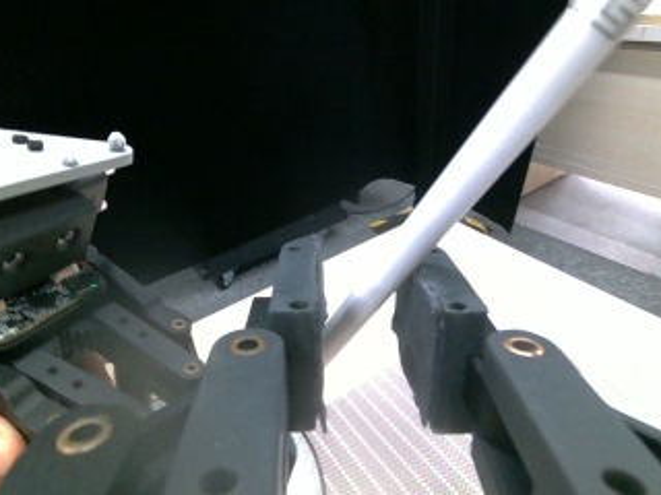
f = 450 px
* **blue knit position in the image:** Blue knit not found
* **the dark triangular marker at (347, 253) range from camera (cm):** Not found
* **which farther the surface at (560, 376) or the surface at (564, 196):** surface at (564, 196)
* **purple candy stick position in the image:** No purple candy stick in view
* **estimated depth of the stick at (492, 133) (cm):** 7
